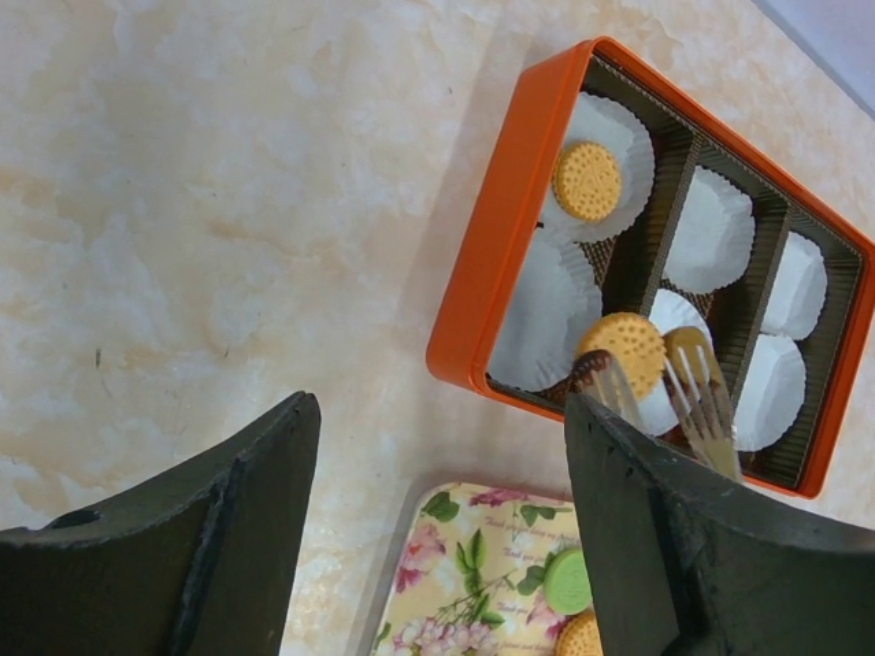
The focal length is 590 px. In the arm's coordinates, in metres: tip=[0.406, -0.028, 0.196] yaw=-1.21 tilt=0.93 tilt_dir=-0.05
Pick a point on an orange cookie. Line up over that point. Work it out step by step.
Orange cookie: pixel (623, 351)
Spot straight below the gripper: (279, 350)
Offset right in the image ~ 0.178 m
Offset up in the image ~ -0.003 m
Image right, in the arm's axes = (cos(yaw), sin(yaw)) = (cos(-1.21), sin(-1.21)) = (0.353, -0.936)
Image up, in the arm's axes = (-sin(yaw), cos(yaw)) = (0.936, 0.353)
Move = offset right * image right + offset up * image up = 0.178 * (0.353, -0.936) + (-0.003) * (0.936, 0.353) = (0.060, -0.168) m
Target = tip + move = (0.406, -0.028) + (0.060, -0.168) = (0.466, -0.196) m
Distance to move = sqrt(0.060**2 + (-0.168)**2) = 0.178 m
Lined up to begin with (within 0.02 m)? 0.178 >= 0.02, so no
